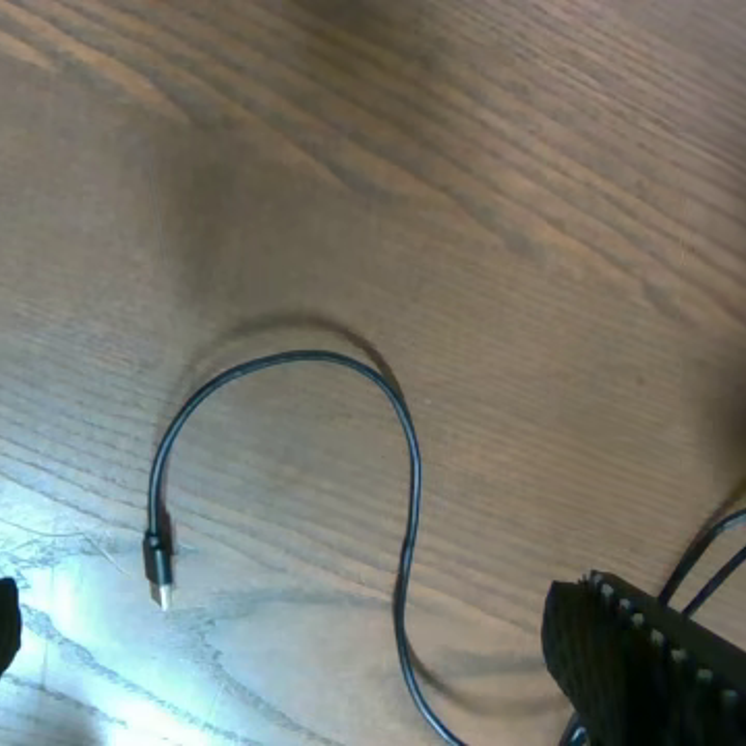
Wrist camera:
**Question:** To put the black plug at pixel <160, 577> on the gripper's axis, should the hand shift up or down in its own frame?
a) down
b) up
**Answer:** a

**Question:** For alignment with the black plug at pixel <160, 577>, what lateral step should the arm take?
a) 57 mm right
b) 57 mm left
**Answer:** b

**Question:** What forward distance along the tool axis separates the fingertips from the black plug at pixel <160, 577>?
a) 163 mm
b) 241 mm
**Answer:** a

